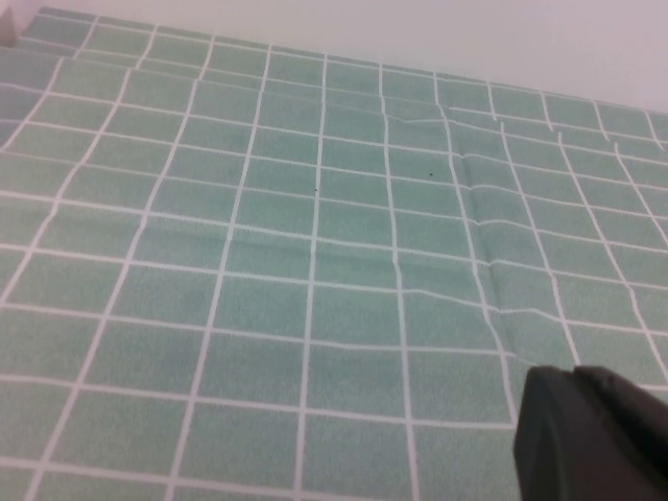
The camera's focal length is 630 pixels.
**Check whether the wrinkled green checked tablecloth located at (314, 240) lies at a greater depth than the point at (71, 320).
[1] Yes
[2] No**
[1] Yes

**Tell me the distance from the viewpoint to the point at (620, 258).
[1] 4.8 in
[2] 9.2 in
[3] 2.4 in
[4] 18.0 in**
[4] 18.0 in

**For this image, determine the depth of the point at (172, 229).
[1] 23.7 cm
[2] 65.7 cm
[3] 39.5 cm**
[3] 39.5 cm

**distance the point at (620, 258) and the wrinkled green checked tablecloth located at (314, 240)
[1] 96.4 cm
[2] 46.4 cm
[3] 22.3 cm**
[3] 22.3 cm

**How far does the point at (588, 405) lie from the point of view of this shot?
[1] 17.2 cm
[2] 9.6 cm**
[2] 9.6 cm

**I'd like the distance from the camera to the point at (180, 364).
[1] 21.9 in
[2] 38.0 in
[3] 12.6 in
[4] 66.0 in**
[3] 12.6 in

